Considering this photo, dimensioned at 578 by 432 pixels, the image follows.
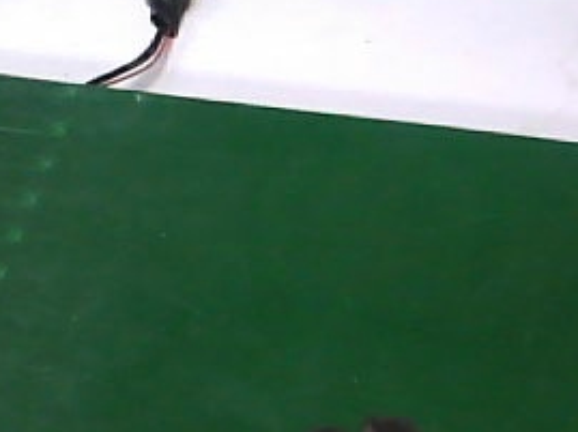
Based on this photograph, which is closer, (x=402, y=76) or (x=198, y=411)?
(x=198, y=411)

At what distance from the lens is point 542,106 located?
1.483ft

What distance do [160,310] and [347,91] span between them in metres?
0.17

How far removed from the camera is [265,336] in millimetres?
323

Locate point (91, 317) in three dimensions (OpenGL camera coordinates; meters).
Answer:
(-0.061, -0.031, -0.332)

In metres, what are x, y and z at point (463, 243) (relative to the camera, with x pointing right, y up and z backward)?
(0.056, -0.009, -0.335)

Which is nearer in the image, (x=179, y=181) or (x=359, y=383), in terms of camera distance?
(x=359, y=383)

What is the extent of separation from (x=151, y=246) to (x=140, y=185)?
0.081 ft

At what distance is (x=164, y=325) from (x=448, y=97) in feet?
0.62

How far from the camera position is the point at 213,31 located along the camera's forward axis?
494mm

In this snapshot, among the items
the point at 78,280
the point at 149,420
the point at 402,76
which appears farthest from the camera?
the point at 402,76

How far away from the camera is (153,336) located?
1.070ft

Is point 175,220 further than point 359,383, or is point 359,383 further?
point 175,220

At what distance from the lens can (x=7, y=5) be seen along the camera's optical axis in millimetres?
514

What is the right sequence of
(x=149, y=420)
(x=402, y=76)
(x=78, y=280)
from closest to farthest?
(x=149, y=420) < (x=78, y=280) < (x=402, y=76)

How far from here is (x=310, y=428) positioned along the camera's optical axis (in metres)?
0.30

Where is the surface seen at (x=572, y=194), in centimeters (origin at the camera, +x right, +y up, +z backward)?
(9.3, 0.7, -34.1)

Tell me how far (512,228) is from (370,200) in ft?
0.15

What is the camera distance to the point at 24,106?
0.38 m

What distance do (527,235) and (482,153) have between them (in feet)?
0.12

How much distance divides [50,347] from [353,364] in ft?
0.30

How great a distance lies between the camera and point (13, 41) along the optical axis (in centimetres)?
49.9

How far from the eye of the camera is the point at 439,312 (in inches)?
12.67
